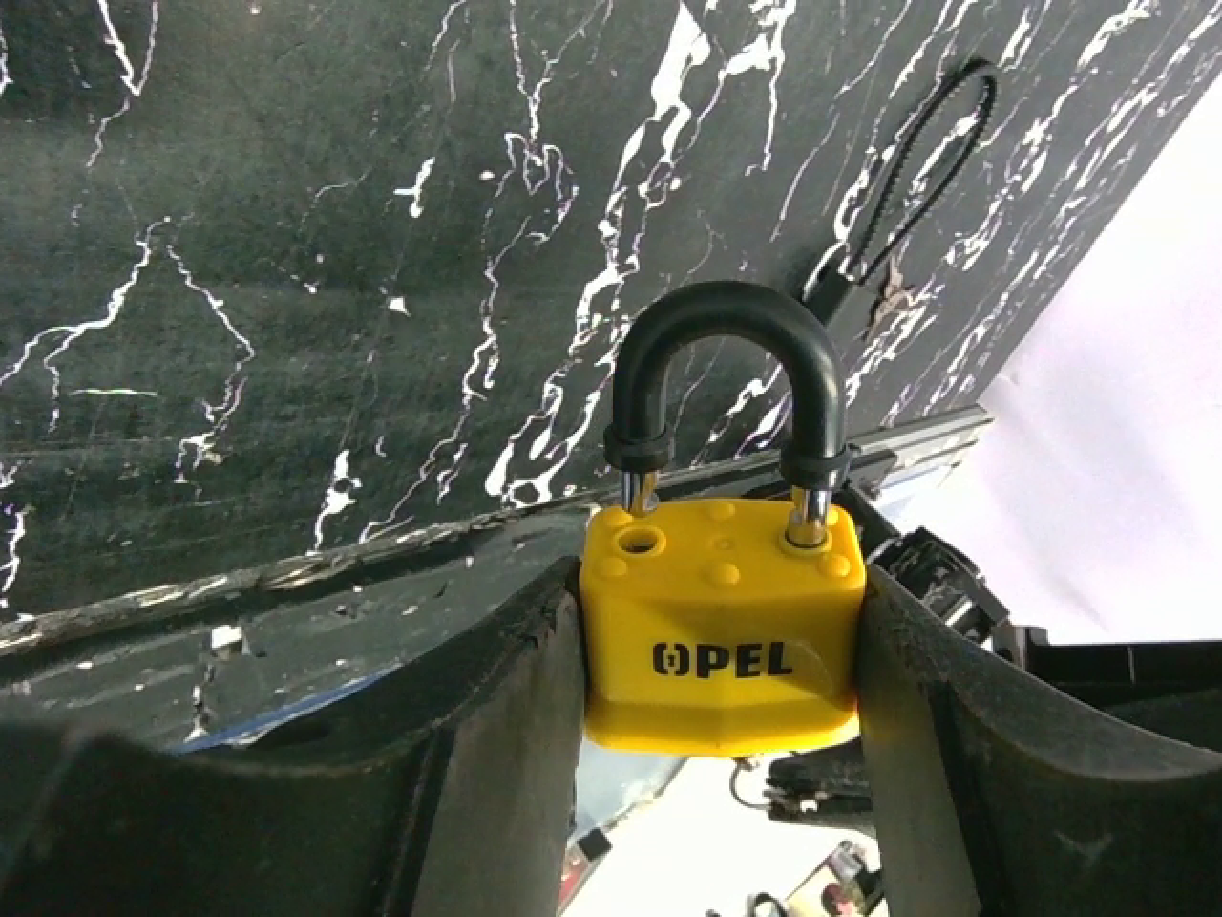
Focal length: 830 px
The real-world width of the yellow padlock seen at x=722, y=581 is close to 40 mm.
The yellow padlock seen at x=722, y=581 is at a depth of 122 mm.
